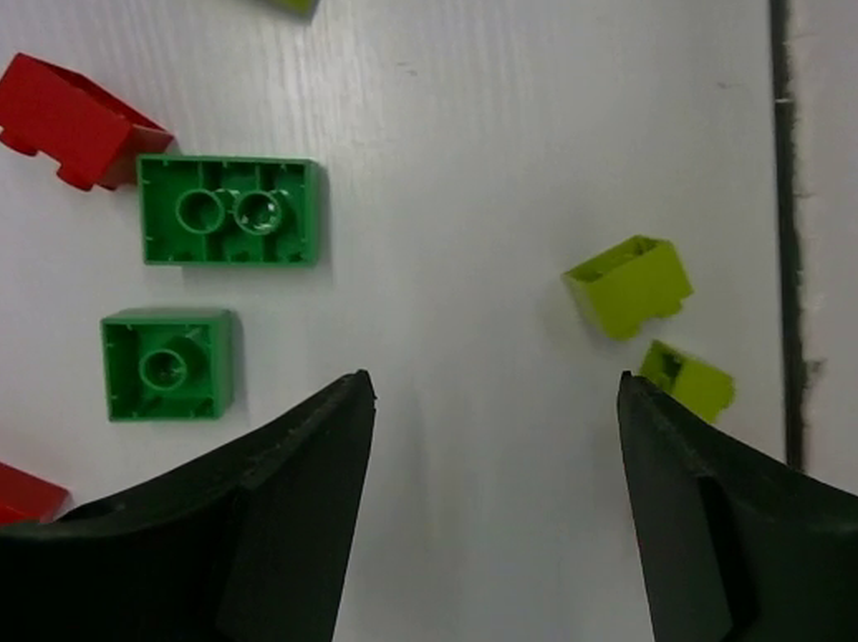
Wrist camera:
Q: With pixel rows counted downward from the top edge, which has the larger row number, the dark green lego at 212,210 or the red lego at 47,108?
A: the dark green lego
Q: If this photo were mirrored horizontally, on which side of the gripper would the dark green lego at 212,210 appear, right or left?
A: right
Q: If the gripper moved a little to the left in this view, would it get closer to the dark green lego at 212,210?
A: yes
